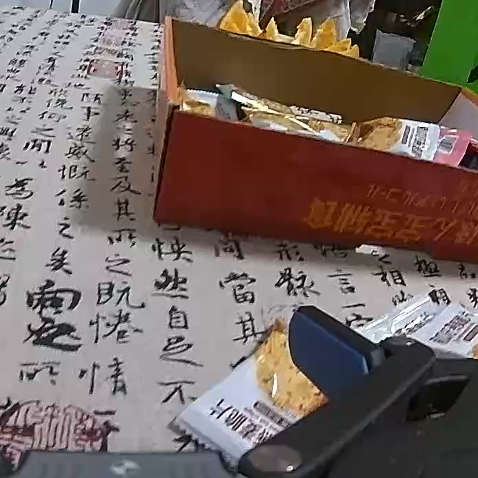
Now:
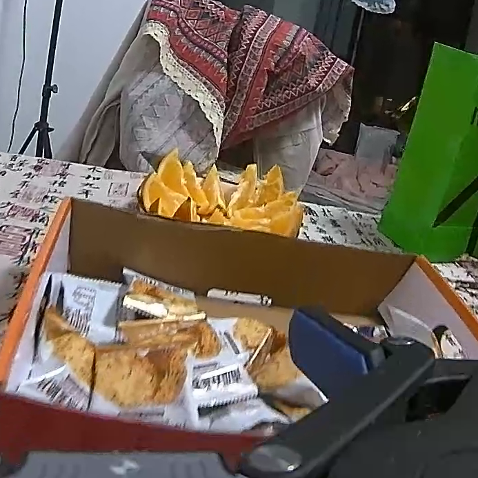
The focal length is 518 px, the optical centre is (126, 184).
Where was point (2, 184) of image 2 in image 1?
[80, 33]
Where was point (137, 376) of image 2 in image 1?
hidden
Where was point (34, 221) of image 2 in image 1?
[120, 57]
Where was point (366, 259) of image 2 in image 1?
[420, 84]
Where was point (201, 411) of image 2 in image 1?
hidden
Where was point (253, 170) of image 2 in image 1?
[308, 23]
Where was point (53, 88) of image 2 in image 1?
out of view
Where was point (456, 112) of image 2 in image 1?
out of view
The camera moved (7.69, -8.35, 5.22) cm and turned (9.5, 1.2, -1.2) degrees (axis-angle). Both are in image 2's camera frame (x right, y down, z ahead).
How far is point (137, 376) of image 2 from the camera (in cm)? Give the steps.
In image 1: hidden, so can't triangulate
Estimated depth: about 27.2 cm
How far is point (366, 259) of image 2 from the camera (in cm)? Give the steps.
In image 1: (420, 84)
Lens distortion: too large to triangulate
Estimated depth: about 41.9 cm
